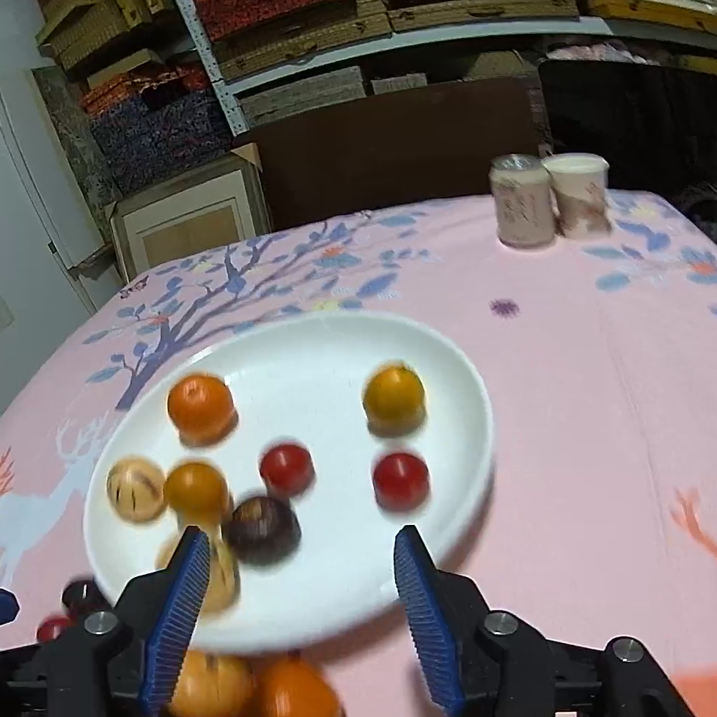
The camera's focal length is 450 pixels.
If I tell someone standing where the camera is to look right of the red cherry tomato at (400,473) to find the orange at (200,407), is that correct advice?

No.

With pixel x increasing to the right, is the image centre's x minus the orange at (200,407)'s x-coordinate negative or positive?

Positive.

